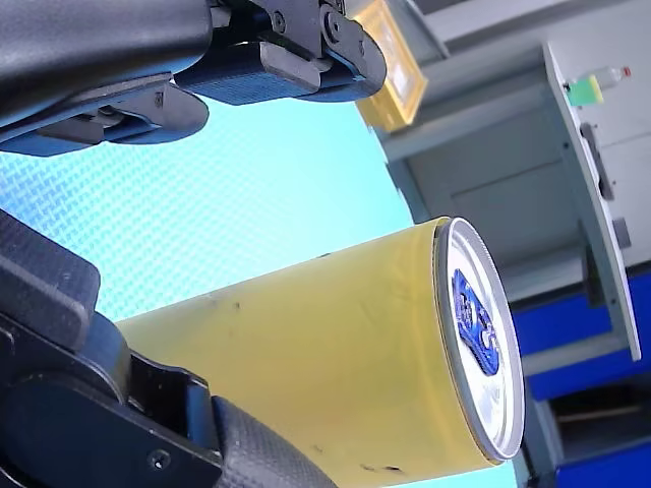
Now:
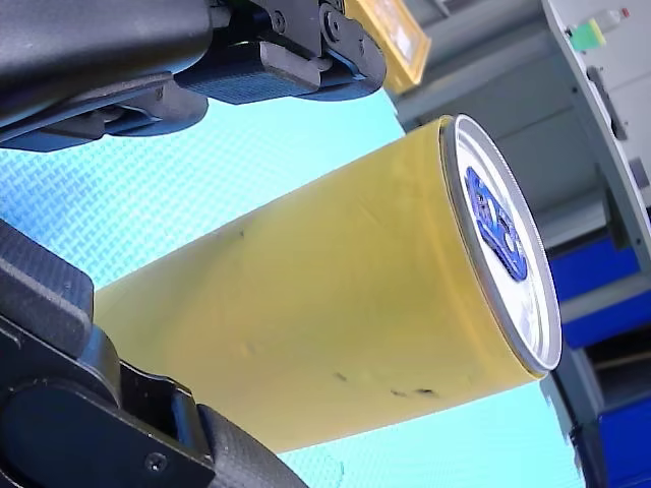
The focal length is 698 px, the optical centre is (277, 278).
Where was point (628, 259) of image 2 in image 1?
[601, 317]
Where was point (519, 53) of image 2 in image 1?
[514, 103]
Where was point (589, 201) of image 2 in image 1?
[568, 256]
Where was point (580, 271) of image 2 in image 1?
[551, 325]
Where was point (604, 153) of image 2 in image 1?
[589, 210]
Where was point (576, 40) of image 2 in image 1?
[573, 94]
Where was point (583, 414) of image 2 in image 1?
[541, 464]
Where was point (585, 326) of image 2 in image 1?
[551, 380]
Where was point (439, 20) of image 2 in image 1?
[438, 61]
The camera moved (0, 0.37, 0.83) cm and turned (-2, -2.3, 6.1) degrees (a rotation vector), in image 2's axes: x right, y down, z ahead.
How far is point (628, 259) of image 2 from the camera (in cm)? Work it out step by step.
Match in image 1: (601, 317)
Lens distortion: too large to triangulate
Depth ≈ 235.8 cm
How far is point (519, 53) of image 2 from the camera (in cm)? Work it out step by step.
Match in image 1: (514, 103)
Lens distortion: too large to triangulate
Depth ≈ 142.1 cm
